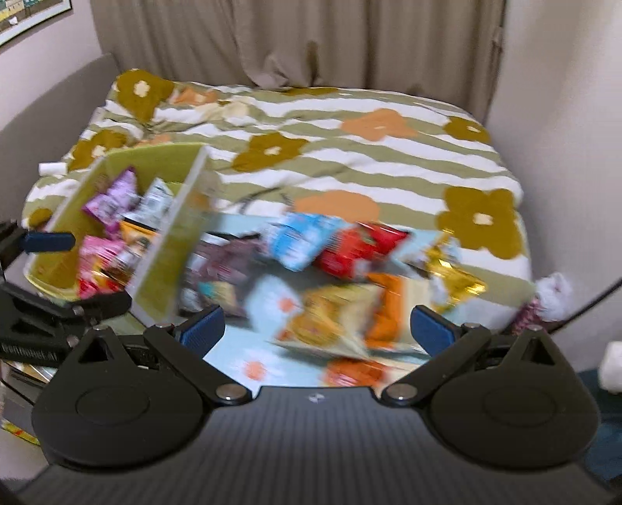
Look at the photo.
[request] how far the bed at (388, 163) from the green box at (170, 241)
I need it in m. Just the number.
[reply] 0.71
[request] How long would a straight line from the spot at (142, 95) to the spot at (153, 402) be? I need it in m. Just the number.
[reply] 1.37
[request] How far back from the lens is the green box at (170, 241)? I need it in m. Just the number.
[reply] 0.34
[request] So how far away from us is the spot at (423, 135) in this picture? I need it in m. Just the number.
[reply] 0.94
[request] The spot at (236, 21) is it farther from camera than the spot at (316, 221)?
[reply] yes
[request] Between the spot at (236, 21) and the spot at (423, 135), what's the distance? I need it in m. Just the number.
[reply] 0.94
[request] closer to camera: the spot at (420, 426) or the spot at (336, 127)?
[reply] spot at (420, 426)
